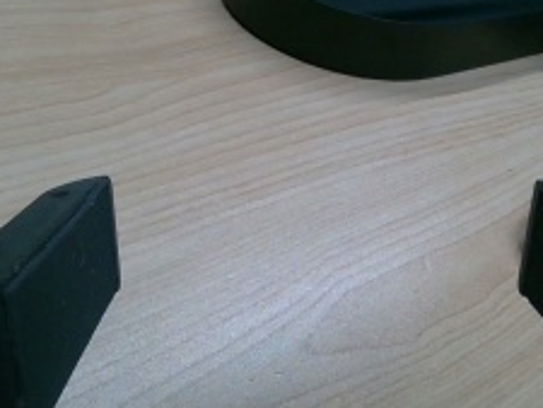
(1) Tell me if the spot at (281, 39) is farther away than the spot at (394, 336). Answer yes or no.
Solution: Yes.
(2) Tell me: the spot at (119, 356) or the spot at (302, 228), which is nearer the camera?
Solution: The spot at (119, 356).
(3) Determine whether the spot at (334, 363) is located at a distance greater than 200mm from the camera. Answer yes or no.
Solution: No.
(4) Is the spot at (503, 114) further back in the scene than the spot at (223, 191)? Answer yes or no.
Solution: Yes.
